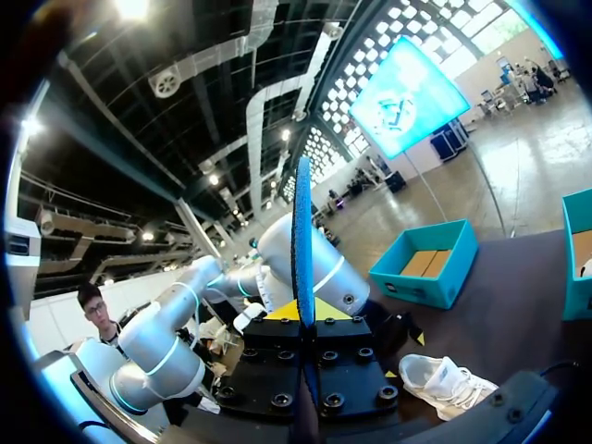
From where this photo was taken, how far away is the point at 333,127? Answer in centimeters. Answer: roughly 702.3 cm
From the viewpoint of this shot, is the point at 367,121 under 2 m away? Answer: yes
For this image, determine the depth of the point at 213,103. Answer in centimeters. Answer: roughly 414.3 cm
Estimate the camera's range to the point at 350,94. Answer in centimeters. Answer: roughly 556.8 cm
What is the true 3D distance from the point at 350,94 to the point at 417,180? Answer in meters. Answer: roughly 3.769 m
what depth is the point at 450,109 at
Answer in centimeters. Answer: roughly 84.6 cm
